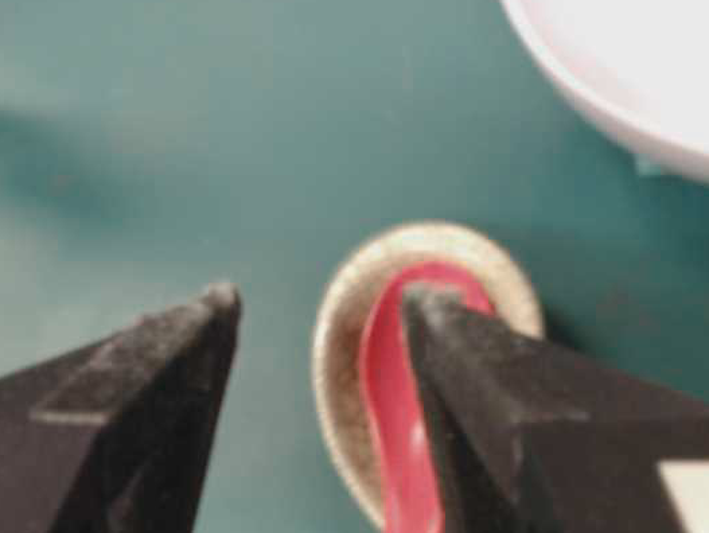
Input: Estimate the camera's range to the spot at 585,255.
A: 4 in
B: 7 in
C: 11 in
D: 19 in
Output: C
Input: For this image, determine the depth of the spot at 519,45.
A: 13 in
B: 19 in
Output: A
Input: How far is the spot at 381,225 from me, looking through this camera?
A: 54 in
B: 12 in
C: 25 in
Output: B
Input: What distance separates the spot at 292,290 from the camera?
A: 12 in
B: 7 in
Output: A
Input: Is distance camera to the spot at 665,8 smaller than 29 in?
A: No
B: Yes
Output: B
Input: Range to the spot at 183,164?
A: 9 in
B: 19 in
C: 13 in
Output: C
